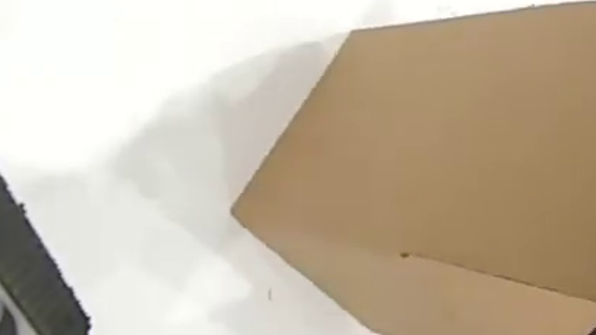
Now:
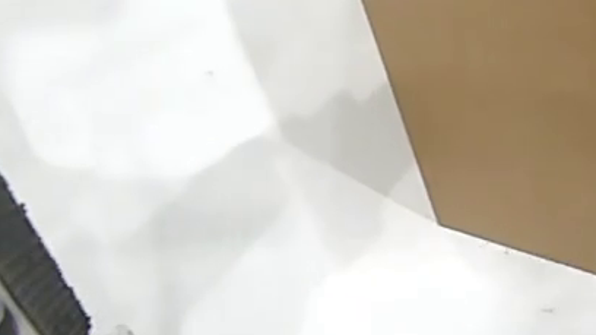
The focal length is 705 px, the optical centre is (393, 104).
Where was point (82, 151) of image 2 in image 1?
hidden
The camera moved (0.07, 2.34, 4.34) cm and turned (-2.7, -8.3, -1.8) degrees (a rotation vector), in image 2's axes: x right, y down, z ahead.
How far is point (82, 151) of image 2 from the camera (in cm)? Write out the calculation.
Match in image 1: hidden, so can't triangulate
Depth by eye ≈ 15.4 cm
